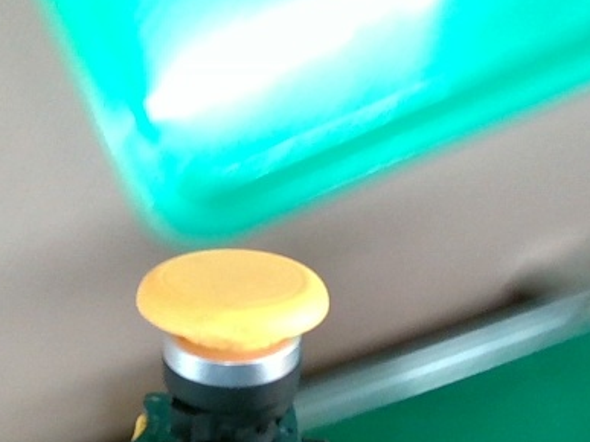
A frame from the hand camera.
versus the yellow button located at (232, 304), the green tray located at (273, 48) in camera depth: farther
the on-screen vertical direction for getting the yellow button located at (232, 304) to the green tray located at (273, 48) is up
